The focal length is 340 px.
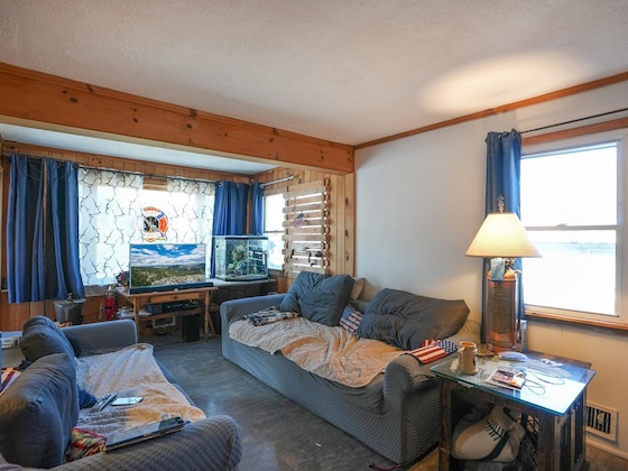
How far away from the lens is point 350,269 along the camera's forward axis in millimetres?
3801

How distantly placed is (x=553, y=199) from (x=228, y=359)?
10.8ft

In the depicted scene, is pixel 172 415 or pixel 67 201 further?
pixel 67 201

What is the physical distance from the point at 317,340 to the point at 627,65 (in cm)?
272

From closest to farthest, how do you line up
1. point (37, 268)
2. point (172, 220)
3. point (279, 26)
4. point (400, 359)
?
point (279, 26), point (400, 359), point (37, 268), point (172, 220)

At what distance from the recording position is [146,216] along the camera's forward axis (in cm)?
473

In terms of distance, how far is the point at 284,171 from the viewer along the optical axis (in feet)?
16.2

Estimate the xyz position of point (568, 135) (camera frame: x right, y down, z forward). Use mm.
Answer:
(1684, -664, 2202)

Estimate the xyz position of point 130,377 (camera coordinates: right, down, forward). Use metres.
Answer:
(-1.14, 0.89, 2.18)

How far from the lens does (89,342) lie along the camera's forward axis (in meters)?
2.70

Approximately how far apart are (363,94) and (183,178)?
11.2ft

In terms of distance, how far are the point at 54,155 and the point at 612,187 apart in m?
5.35

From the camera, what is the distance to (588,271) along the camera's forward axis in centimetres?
217

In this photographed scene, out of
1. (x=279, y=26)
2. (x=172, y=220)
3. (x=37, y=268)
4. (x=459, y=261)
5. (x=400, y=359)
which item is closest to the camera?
(x=279, y=26)

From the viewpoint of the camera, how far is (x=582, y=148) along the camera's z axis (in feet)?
7.20

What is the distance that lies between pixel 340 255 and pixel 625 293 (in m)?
2.51

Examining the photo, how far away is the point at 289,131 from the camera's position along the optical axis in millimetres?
3277

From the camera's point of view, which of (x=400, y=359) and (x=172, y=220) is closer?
(x=400, y=359)

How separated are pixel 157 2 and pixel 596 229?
2720 mm

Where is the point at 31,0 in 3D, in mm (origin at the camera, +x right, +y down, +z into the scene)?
(-1170, -977, 1478)

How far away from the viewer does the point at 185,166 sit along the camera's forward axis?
16.5 feet

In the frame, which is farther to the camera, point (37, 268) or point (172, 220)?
point (172, 220)

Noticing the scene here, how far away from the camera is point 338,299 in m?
3.32
